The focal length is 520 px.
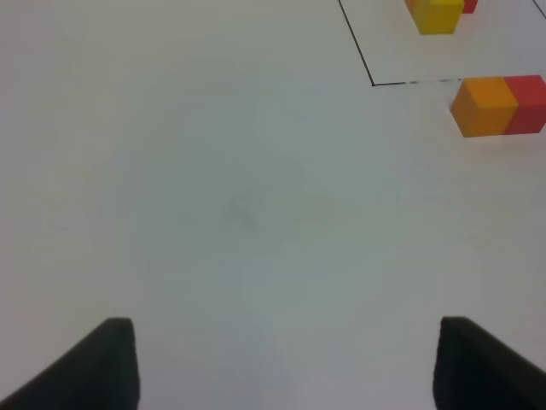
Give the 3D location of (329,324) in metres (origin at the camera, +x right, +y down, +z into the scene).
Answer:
(0.042, 0.089, 0.381)

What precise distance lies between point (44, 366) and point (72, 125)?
0.752 ft

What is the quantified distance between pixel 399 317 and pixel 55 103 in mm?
374

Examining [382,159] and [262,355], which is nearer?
[262,355]

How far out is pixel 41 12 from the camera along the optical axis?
594 millimetres

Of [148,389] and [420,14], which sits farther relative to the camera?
[420,14]

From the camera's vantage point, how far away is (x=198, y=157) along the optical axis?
1.554ft

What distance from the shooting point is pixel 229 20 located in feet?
1.969

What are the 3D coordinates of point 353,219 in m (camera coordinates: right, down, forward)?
(0.069, 0.015, 0.439)

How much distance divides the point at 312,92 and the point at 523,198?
0.222 meters

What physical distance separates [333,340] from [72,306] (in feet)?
0.630

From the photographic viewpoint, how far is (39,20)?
58.5 centimetres

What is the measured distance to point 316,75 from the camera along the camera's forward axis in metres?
0.548

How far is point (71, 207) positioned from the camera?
0.435m

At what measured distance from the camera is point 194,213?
17.17 inches

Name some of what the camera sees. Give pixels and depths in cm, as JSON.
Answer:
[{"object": "orange cube", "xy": [484, 106], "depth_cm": 47.7}]

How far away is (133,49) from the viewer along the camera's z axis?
562 millimetres

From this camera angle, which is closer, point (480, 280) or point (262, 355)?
point (262, 355)
